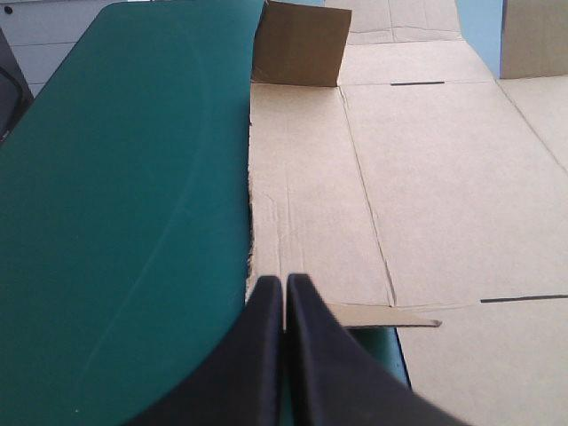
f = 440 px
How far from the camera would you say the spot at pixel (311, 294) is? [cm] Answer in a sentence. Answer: From where the picture was taken, the spot at pixel (311, 294) is about 10.3 centimetres away.
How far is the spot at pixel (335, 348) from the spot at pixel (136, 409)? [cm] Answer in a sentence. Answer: Measured in 3D, the distance from the spot at pixel (335, 348) to the spot at pixel (136, 409) is 20.2 centimetres.
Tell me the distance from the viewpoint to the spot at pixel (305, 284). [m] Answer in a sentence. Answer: From where the picture was taken, the spot at pixel (305, 284) is about 0.108 metres away.
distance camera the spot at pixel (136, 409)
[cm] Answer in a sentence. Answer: Along the camera's viewing axis, the spot at pixel (136, 409) is 23.9 centimetres out.
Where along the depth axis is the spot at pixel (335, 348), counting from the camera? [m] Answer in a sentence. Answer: The spot at pixel (335, 348) lies at roughly 0.080 metres from the camera.
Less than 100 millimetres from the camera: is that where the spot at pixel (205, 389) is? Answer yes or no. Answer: yes
